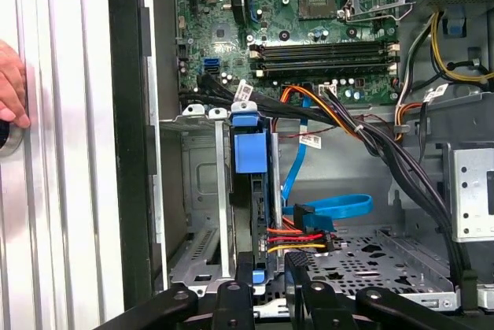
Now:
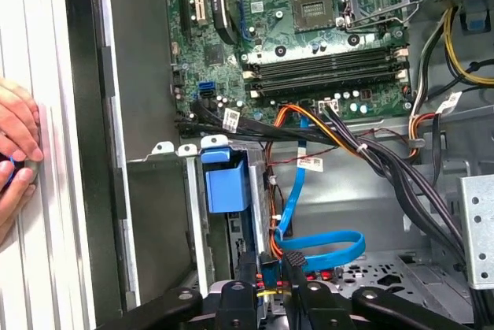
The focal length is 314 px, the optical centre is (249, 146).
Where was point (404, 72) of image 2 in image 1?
[396, 64]
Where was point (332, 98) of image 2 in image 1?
[330, 83]
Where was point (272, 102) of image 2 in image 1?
[275, 83]
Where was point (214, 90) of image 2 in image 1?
[218, 67]
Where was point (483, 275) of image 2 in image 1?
[465, 231]
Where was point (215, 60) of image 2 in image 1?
[220, 38]
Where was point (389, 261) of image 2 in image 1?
[368, 235]
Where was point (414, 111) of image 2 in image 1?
[401, 101]
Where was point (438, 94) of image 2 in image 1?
[419, 88]
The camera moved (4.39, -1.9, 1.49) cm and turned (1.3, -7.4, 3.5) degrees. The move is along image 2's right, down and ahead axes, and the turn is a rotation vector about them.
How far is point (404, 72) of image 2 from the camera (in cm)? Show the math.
Match in image 1: (396, 64)
Lens distortion: small
Without the rotation = (396, 64) rotated by (-1.3, 7.4, -3.5) degrees = (442, 55)
Disparity in x = 442 - 404 = 38 px
Pixels from centre = 442 - 249 = 193 px
Depth = (focal length × move right - pixels from centre × move ahead) / disparity = (314 × 4.39 - 193 × 1.49) / 38 = (1378.46 - 287.57) / 38 = 1090.89 / 38 = 28.7 cm
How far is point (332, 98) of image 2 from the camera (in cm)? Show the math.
Match in image 1: (330, 83)
Lens distortion: small
Without the rotation = (330, 83) rotated by (-1.3, 7.4, -3.5) degrees = (370, 82)
Disparity in x = 370 - 332 = 38 px
Pixels from centre = 370 - 249 = 121 px
Depth = (focal length × move right - pixels from centre × move ahead) / disparity = (314 × 4.39 - 121 × 1.49) / 38 = (1378.46 - 180.29) / 38 = 1198.17 / 38 = 31.5 cm
